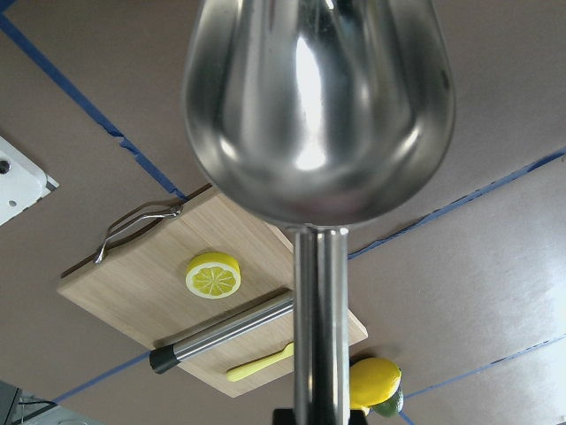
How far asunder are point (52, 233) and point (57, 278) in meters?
0.07

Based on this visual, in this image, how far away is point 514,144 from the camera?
16.62 inches

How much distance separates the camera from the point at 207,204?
39.9cm

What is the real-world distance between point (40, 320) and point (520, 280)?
2.068ft

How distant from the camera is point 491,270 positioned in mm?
545

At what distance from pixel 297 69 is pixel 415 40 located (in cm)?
3.5

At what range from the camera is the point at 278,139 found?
100 mm

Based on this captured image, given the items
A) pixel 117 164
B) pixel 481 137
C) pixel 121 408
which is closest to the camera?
pixel 117 164

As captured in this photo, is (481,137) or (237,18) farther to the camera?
(481,137)

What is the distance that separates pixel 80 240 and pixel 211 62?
380 millimetres

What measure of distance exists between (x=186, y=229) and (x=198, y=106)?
316mm

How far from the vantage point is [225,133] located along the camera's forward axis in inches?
4.19

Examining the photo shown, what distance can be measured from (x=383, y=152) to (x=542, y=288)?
60.5cm

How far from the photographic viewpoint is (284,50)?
0.10 meters

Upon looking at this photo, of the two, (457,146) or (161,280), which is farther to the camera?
(161,280)

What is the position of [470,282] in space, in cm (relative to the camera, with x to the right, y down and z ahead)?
(25.2, 9.6, 55.4)

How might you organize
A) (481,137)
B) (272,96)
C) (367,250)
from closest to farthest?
(272,96)
(481,137)
(367,250)

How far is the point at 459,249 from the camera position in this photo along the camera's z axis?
0.51 meters

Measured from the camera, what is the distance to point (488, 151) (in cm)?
42.4

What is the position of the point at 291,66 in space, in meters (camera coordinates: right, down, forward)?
(0.002, -0.034, 0.097)

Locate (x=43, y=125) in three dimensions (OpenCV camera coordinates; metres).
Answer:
(-0.205, -0.073, 0.347)

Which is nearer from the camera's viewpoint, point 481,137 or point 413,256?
point 481,137

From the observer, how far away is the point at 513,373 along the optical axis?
73.9cm
